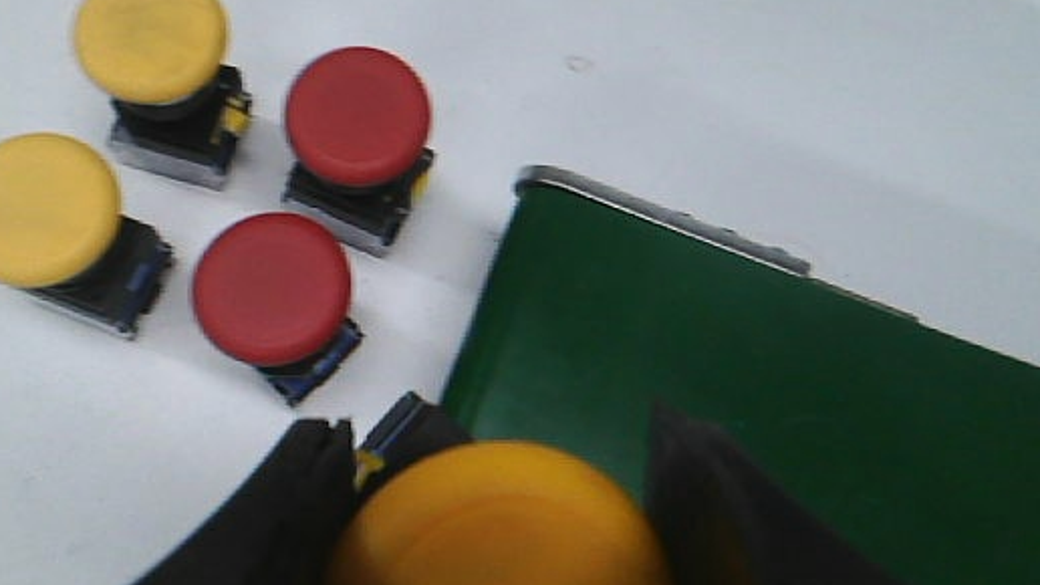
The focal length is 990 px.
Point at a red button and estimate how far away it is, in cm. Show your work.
Pixel: (357, 113)
Edges: (287, 117), (430, 117)
Apparent size = 430 − 287 = 143 px
Actual size ≈ 3.6 cm
Distance = focal length × actual size / apparent size = 990 × 3.6 / 143 = 24.9 cm
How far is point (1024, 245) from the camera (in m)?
0.353
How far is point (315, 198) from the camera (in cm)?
28.8
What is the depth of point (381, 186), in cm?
28.1
